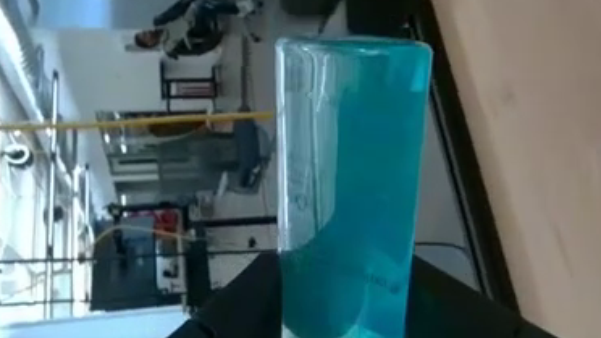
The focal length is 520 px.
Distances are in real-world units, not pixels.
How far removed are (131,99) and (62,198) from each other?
1.113m

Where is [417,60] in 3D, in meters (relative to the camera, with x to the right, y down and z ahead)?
(0.018, -0.017, 0.083)

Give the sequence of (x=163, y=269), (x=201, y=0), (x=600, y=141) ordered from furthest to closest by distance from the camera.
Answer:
(x=201, y=0) → (x=163, y=269) → (x=600, y=141)

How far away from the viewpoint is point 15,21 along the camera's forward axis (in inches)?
171.72

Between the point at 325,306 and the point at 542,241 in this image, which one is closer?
the point at 325,306

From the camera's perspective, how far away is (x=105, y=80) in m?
4.740

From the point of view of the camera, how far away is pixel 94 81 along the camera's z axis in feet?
15.519

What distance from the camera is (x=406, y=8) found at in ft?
0.411

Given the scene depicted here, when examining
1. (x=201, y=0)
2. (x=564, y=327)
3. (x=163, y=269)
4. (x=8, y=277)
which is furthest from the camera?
(x=201, y=0)

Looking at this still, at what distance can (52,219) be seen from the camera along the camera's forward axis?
4.227m

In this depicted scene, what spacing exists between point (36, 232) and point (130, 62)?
169.8 cm

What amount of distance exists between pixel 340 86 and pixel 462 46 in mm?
405

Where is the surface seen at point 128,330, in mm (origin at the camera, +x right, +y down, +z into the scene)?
(-1285, 1205, 3841)

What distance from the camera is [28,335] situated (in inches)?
139.04

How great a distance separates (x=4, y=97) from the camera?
4421 millimetres

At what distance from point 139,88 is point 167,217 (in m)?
2.109

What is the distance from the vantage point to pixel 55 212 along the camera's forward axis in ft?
13.956

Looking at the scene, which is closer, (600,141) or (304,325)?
(304,325)

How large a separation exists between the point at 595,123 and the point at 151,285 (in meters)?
2.868

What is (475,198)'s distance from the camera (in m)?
0.429

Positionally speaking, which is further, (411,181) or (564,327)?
(564,327)

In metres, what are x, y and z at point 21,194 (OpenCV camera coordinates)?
(-2.240, 0.208, 4.136)

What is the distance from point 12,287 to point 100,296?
1.312 m
